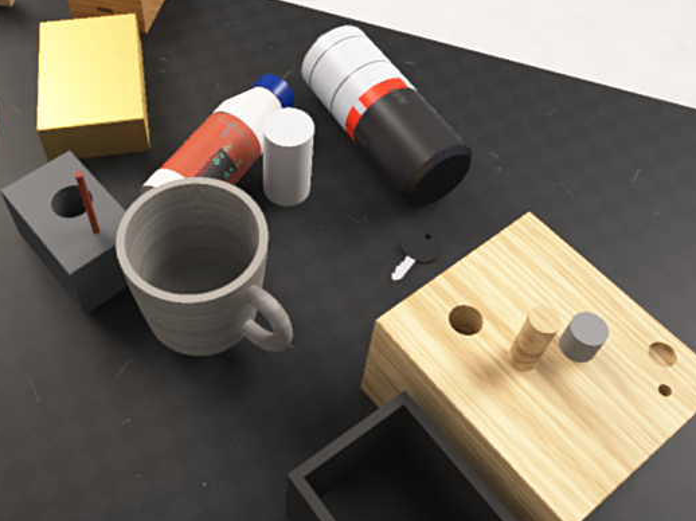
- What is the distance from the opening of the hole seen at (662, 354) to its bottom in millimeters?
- Roughly 5 mm
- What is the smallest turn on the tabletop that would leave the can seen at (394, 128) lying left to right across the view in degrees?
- Roughly 58°
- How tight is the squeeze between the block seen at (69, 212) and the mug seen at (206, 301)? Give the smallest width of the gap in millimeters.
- Roughly 3 mm
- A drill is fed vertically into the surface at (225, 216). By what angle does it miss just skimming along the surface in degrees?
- Roughly 5°
